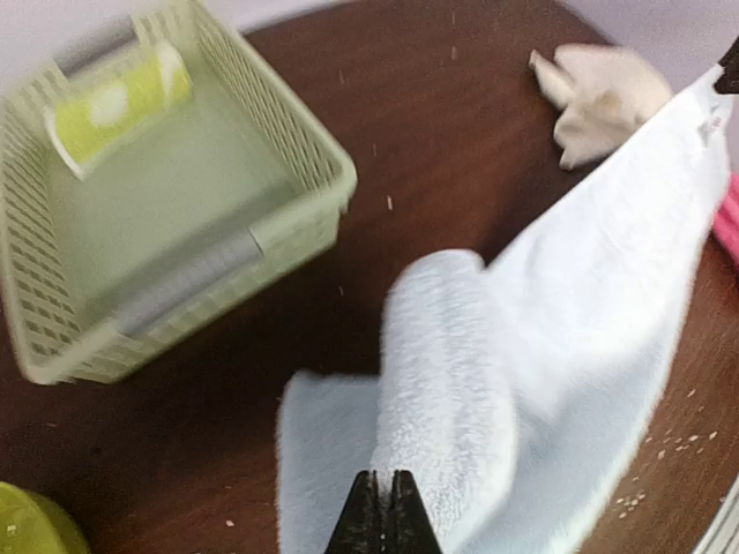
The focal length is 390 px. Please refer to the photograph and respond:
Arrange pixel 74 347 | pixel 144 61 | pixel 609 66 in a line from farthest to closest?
pixel 609 66 → pixel 144 61 → pixel 74 347

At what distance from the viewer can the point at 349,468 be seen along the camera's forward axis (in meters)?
0.212

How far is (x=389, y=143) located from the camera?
1.015 ft

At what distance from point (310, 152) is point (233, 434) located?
18.1 centimetres

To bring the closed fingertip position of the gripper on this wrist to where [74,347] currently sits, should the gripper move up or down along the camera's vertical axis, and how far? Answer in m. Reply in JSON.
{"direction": "up", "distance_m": 0.024}

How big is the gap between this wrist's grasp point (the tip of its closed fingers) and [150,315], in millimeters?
132

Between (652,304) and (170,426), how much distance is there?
361 mm

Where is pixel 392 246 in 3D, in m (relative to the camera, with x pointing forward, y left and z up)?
(0.276, -0.009, 0.030)

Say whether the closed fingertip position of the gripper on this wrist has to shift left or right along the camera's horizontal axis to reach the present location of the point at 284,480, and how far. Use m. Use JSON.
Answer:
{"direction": "left", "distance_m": 0.059}

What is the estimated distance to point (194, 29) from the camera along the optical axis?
0.286 m

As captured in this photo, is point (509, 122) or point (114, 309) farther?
point (509, 122)

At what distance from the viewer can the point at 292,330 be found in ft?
0.813

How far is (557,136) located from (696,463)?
13.15 inches

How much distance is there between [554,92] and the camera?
1.126 ft

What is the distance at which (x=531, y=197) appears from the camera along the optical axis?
1.009 feet

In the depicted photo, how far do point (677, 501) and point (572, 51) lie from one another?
1.643 feet

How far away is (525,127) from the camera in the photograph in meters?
0.338

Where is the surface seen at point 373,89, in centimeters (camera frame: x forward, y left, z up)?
(33.1, 0.6, 18.7)

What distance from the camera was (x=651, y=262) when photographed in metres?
0.260

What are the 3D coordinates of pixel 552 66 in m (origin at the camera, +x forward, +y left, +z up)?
(0.388, -0.210, 0.271)

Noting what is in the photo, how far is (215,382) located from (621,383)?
27.6 cm

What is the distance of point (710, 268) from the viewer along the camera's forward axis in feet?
1.029

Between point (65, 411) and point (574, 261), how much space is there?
378mm

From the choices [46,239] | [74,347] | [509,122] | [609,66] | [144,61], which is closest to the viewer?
[74,347]

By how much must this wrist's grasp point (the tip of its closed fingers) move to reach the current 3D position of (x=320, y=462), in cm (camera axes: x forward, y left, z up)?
(12.2, 3.6, -5.1)

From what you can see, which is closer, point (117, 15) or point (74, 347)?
point (74, 347)

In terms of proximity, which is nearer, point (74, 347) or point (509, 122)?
point (74, 347)
